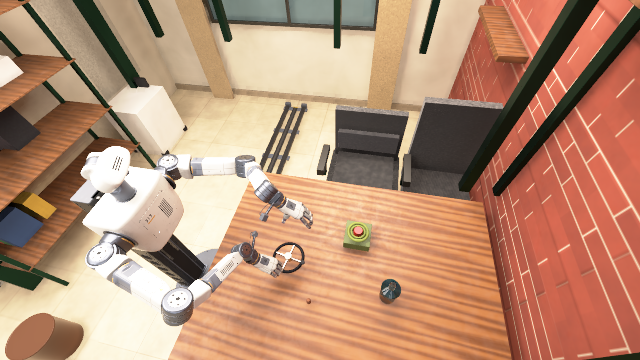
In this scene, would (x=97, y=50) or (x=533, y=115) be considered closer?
(x=533, y=115)

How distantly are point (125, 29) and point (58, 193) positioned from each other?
6.097 ft

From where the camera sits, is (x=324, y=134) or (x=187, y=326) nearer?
(x=187, y=326)

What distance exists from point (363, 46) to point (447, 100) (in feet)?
5.124

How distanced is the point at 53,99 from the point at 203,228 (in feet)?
5.619

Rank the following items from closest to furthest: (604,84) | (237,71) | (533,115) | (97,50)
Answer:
(604,84) → (533,115) → (97,50) → (237,71)

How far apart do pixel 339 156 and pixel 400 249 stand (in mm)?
948

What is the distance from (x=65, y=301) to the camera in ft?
6.880

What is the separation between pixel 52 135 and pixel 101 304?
1.359 metres

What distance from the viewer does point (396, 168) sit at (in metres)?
2.133

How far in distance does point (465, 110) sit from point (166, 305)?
5.778 ft

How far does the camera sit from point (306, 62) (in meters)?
3.135

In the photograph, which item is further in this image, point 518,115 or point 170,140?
point 170,140

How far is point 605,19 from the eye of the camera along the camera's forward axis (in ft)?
3.406

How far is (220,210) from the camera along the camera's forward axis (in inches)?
100.47

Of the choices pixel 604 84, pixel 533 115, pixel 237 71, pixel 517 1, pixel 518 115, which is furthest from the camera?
pixel 237 71

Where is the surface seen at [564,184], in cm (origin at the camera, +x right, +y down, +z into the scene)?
(101.6, 1.9, 113.1)

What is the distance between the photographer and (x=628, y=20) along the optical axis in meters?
0.905

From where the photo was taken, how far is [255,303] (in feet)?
4.371

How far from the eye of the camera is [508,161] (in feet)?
5.251

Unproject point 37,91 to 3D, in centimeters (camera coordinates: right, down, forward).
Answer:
(-233.9, -73.3, 225.2)

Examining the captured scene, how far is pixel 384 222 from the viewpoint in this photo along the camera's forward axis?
157.7 cm

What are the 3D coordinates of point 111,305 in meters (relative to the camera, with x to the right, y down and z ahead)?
(-1.583, 0.953, 2.065)
